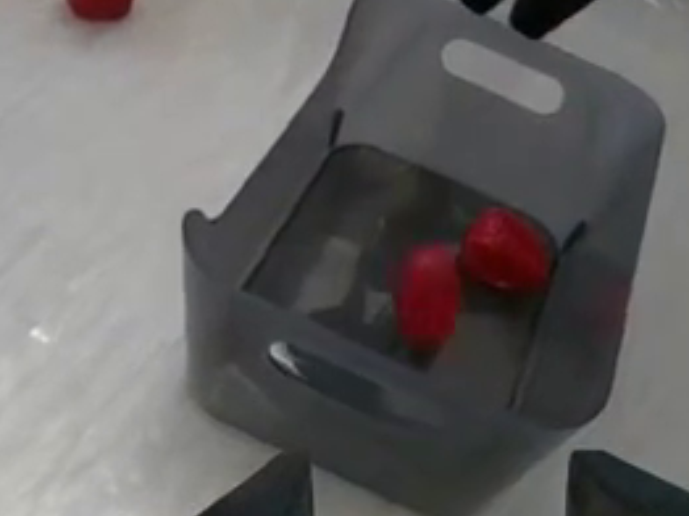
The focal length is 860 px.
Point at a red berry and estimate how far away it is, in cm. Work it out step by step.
Pixel: (503, 248)
Endpoints: (467, 232), (549, 273)
Span in the image = sqrt((549 - 467)**2 + (273 - 232)**2) = 92 px
Actual span ~ 4.0 cm
Distance = focal length * actual span / span in the image = 860 * 4.0 / 92 = 37.4 cm
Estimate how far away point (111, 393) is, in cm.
30.6
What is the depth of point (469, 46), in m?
0.370
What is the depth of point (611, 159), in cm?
37.2
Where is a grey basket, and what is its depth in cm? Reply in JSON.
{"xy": [416, 146], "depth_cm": 40.7}
